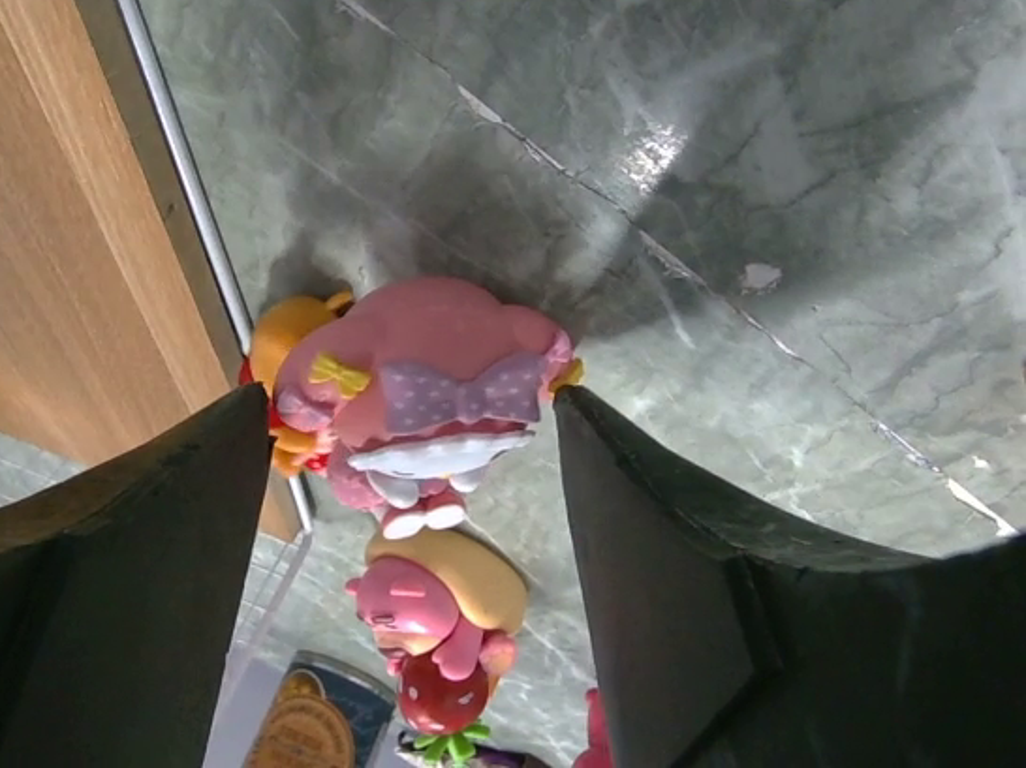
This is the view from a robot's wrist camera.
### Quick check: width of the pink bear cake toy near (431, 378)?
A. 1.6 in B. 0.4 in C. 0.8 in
A

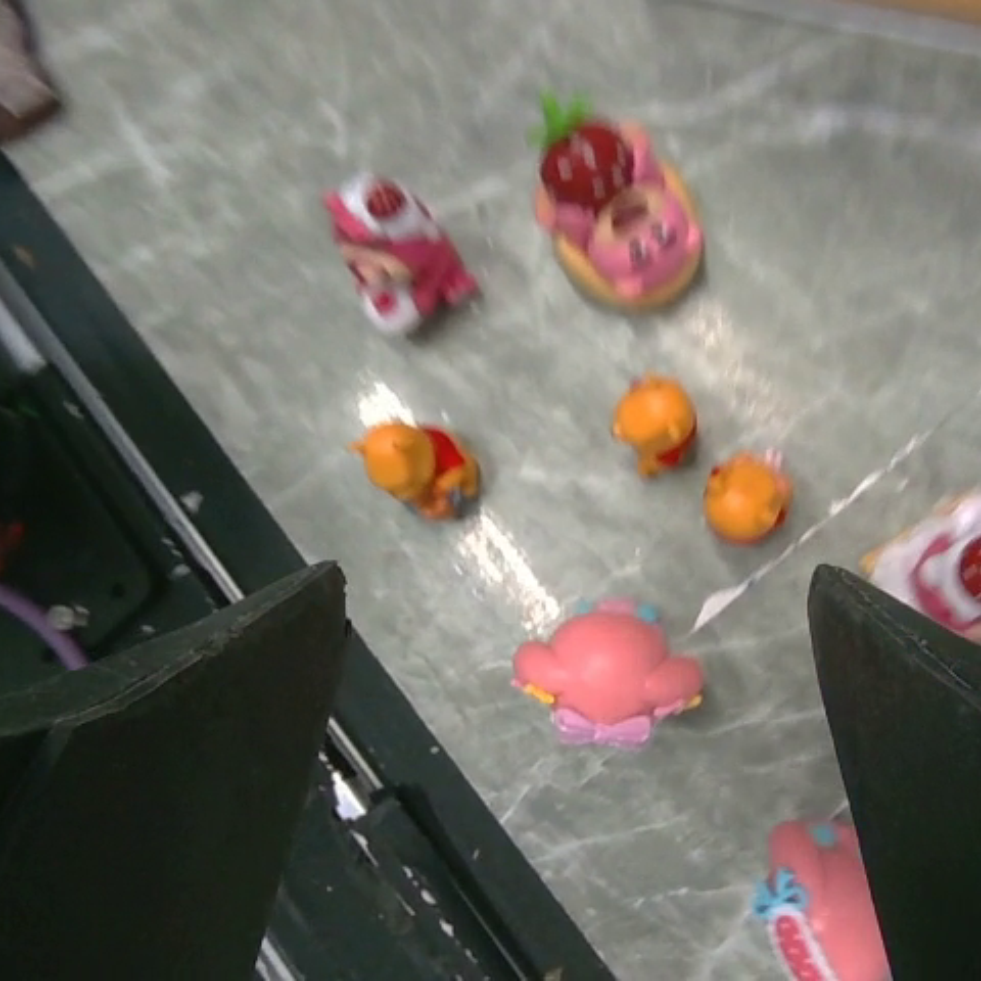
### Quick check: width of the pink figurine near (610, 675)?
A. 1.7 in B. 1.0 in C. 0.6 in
A

